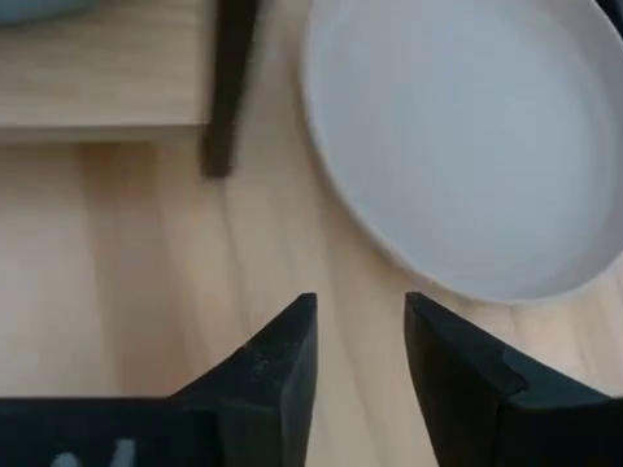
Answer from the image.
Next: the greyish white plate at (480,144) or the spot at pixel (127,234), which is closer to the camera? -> The spot at pixel (127,234).
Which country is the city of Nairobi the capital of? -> Nairobi is the capital of Kenya.
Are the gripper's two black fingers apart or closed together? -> They are apart, with a gap between their tips.
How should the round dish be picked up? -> Grip it gently by the rim.
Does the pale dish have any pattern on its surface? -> No, its surface looks plain, with no visible pattern.
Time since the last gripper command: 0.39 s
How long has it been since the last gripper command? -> It has been 0.39 s since the last gripper command.
